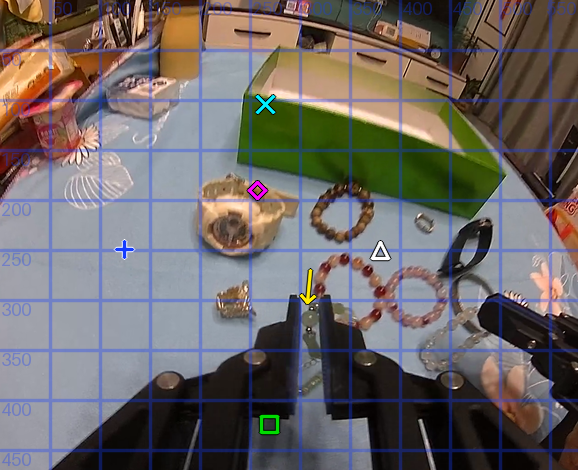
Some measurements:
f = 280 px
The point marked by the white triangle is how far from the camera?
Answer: The distance from the camera to the point marked by the white triangle is 0.227 meters.
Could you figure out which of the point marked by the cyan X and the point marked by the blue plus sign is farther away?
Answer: Of the pair the point marked by the cyan X and the point marked by the blue plus sign, the one farther out is the point marked by the cyan X.
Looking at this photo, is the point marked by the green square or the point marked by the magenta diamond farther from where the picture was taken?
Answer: Between the point marked by the green square and the point marked by the magenta diamond, the greater distance from the camera belongs to the point marked by the magenta diamond.
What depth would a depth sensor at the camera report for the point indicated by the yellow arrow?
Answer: The point indicated by the yellow arrow is at a depth of 0.185 meters.
